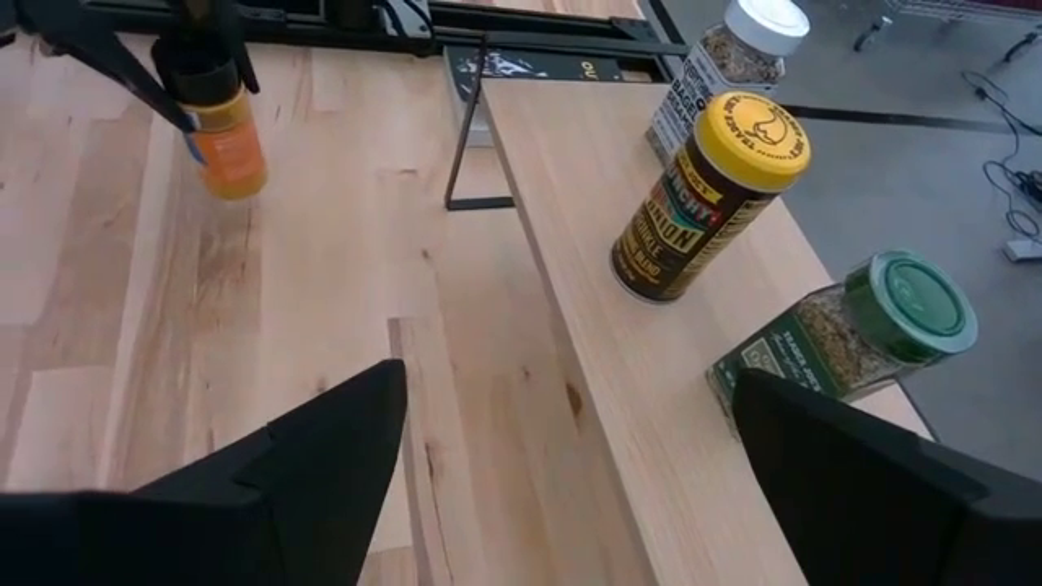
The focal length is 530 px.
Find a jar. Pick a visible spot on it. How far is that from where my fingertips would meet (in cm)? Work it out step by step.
Where the fingertips would meet: pixel (574, 387), depth ≈ 10.9 cm
Jar: pixel (876, 326), depth ≈ 19.1 cm
Ahead = object depth - fingertip depth = 19.1 - 10.9 = 8.2 cm
Right of the fingertips ≈ 11.8 cm
Down from the fingertips ≈ -0.8 cm
Total distance = √(ahead² + right² + down²) = √(8.2² + 11.8² + (-0.8)²) = 14.4 cm
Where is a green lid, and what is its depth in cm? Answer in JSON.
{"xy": [914, 316], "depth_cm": 18.7}
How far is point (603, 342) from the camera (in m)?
0.277
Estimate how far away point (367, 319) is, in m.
0.411
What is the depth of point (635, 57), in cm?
65.7
